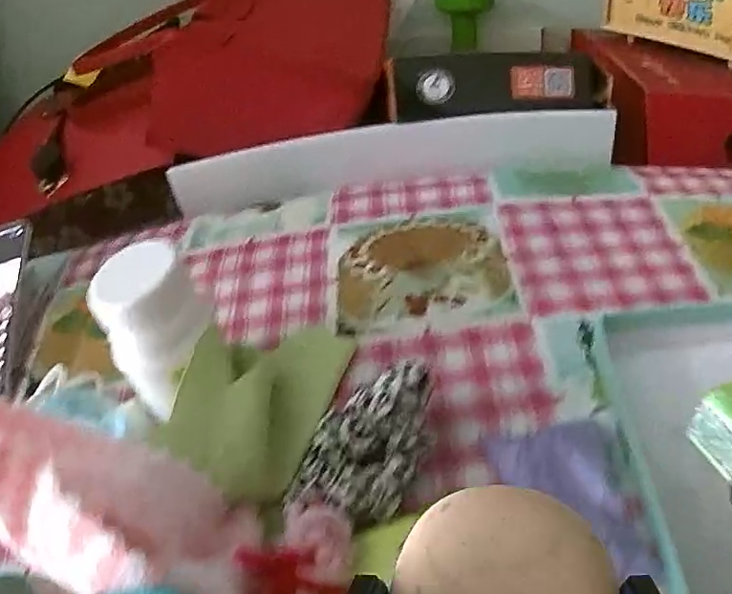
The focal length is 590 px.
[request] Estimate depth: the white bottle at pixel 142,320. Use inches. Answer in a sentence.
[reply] The camera is separated from the white bottle at pixel 142,320 by 11 in.
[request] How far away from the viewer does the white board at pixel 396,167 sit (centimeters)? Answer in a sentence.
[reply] The estimated depth of the white board at pixel 396,167 from the camera is 52 cm.
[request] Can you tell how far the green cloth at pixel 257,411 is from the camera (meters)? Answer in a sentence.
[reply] From the viewpoint of this photo, the green cloth at pixel 257,411 is 0.28 m away.
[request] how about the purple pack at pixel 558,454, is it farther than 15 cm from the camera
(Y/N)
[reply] Y.
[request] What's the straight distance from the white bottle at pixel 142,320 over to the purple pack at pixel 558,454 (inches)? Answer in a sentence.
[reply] The straight-line distance between the white bottle at pixel 142,320 and the purple pack at pixel 558,454 is 8 in.
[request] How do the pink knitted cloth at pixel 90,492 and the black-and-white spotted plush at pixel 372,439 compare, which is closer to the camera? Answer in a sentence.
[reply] Of the two, the pink knitted cloth at pixel 90,492 and the black-and-white spotted plush at pixel 372,439, the one nearest the camera is the pink knitted cloth.
